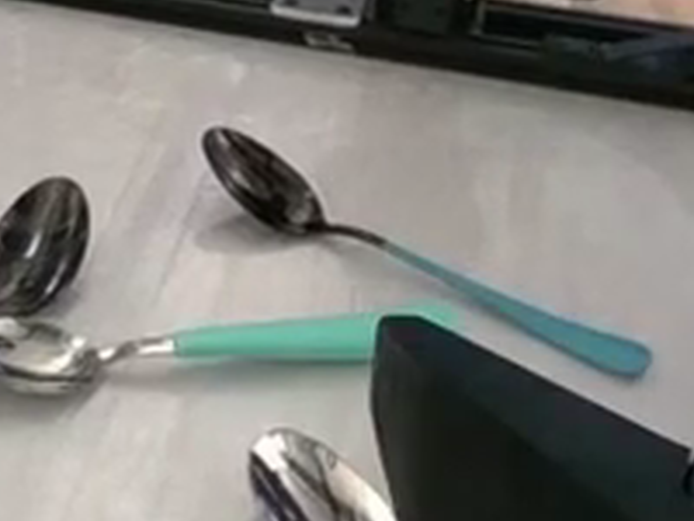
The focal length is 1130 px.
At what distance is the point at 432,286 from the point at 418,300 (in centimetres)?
1.3

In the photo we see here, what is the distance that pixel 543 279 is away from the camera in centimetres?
49.9

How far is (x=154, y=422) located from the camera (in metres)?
0.395

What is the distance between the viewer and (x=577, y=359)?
0.460 metres

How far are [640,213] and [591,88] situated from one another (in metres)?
0.111

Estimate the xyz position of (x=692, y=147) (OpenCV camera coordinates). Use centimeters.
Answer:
(16.3, -5.7, 60.6)

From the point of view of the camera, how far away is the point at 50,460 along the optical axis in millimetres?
372

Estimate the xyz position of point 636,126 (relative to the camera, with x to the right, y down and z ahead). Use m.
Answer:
(0.140, -0.069, 0.616)

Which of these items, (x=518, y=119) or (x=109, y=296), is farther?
(x=518, y=119)

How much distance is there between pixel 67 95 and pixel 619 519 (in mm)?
527

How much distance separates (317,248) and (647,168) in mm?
182

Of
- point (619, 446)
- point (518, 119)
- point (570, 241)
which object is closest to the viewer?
point (619, 446)

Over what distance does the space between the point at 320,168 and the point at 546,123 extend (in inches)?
5.12

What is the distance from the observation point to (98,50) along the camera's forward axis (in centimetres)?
60.9

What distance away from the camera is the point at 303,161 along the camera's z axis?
0.548 metres

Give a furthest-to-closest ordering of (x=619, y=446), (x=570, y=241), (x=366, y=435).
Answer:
1. (x=570, y=241)
2. (x=366, y=435)
3. (x=619, y=446)

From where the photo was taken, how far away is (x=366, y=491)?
363mm

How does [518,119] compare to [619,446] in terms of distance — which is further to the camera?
[518,119]

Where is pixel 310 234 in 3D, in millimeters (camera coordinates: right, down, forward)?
(-18, -12, 499)

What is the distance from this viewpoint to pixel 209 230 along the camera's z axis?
1.606 feet

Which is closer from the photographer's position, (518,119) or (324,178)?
(324,178)

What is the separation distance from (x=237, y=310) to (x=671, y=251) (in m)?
0.196

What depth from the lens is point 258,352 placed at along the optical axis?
0.422m
